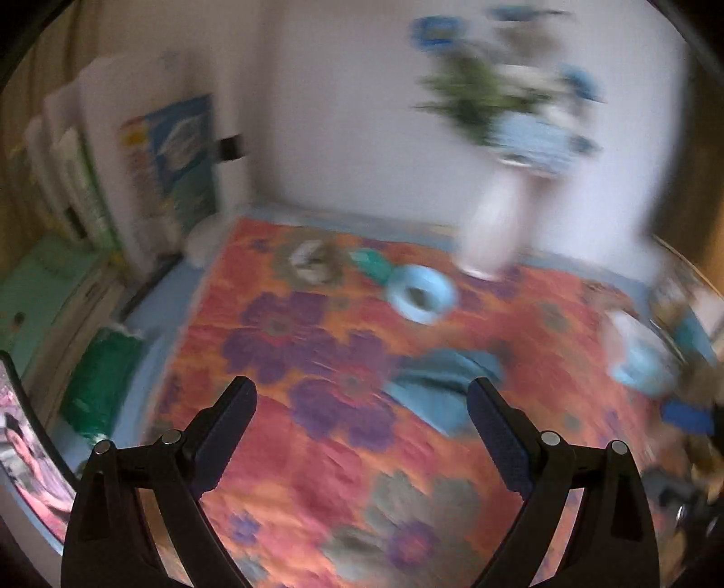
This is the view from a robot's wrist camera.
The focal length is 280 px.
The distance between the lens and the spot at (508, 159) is 237 mm.
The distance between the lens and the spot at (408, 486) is 174 mm.
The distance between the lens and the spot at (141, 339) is 229 mm.
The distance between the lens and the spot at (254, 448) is 181 mm.
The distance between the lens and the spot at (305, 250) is 309 mm.
